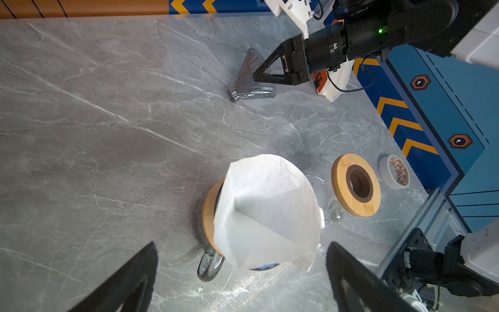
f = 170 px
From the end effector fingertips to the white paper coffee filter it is 12.1 centimetres.
